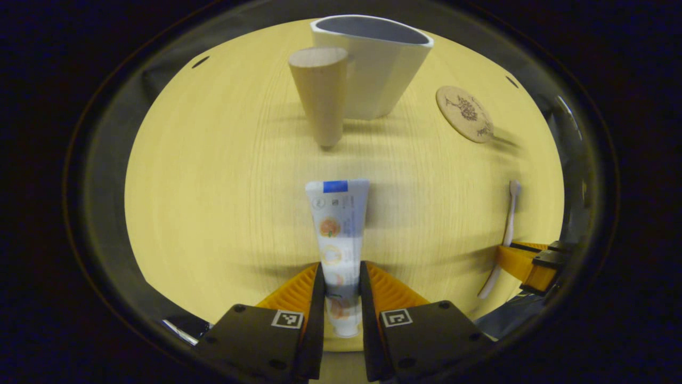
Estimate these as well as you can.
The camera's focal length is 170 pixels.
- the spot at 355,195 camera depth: 4.3 inches
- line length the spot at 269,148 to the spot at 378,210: 4.7 inches
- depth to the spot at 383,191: 5.7 inches
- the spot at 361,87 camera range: 3.8 inches
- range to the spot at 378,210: 5.7 inches
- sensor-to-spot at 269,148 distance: 5.8 inches
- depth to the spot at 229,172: 5.8 inches
